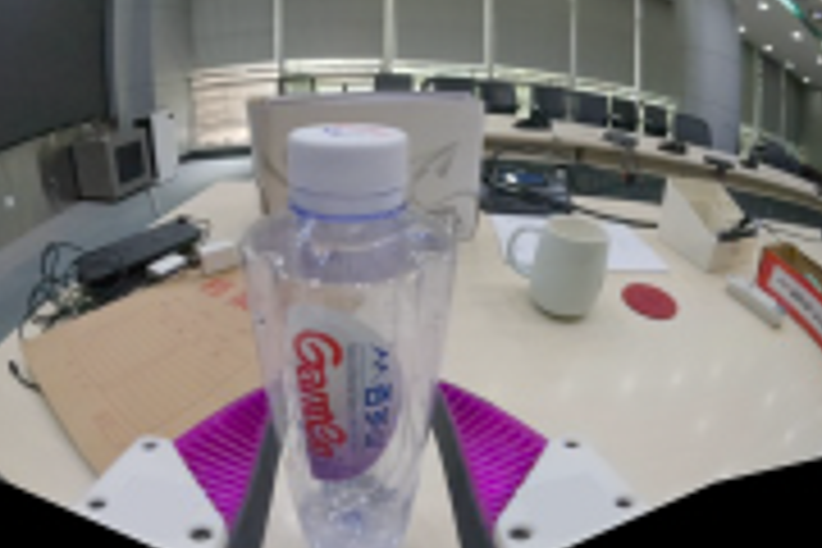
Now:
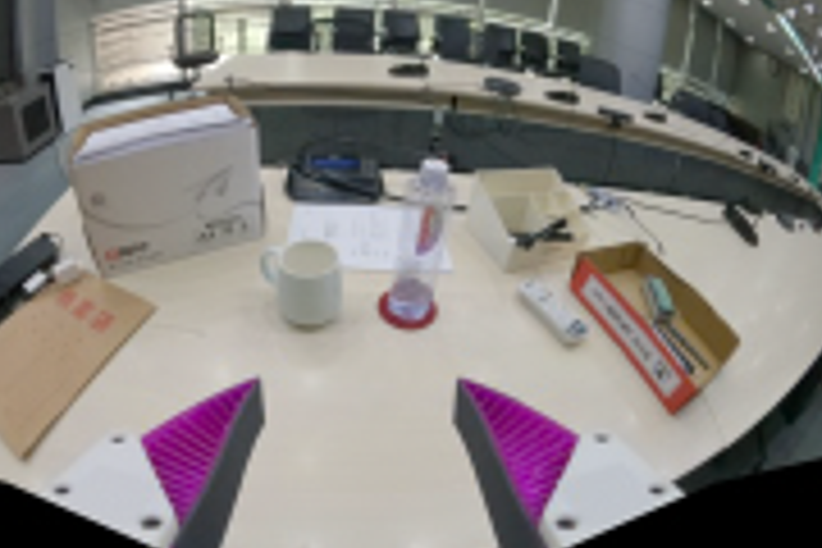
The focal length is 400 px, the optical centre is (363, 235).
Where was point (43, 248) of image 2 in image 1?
[180, 231]
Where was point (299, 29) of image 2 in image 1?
hidden
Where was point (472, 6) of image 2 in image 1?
[563, 75]
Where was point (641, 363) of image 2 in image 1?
[819, 333]
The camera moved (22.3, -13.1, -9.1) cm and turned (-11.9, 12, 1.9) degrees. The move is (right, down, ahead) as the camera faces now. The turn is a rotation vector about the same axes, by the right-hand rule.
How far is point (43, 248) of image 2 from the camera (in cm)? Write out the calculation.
Same point in image 1: (180, 231)
Lens distortion: too large to triangulate
Depth by eye: about 57.3 cm
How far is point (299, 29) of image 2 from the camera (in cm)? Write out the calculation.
Same point in image 1: hidden, so can't triangulate
Depth by eye: about 420.4 cm
